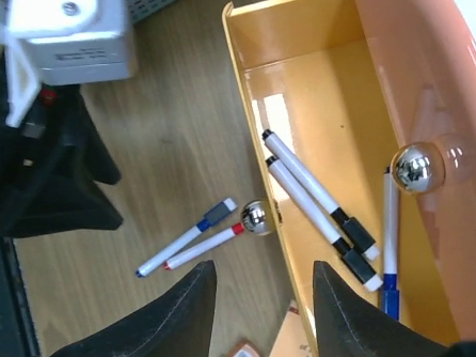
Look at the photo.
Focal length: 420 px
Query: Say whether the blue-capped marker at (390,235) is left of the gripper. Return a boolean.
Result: False
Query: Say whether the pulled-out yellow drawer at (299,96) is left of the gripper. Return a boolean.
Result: False
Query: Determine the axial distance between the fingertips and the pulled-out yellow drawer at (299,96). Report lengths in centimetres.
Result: 16.8
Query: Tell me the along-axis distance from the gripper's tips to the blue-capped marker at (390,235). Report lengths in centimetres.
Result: 8.9
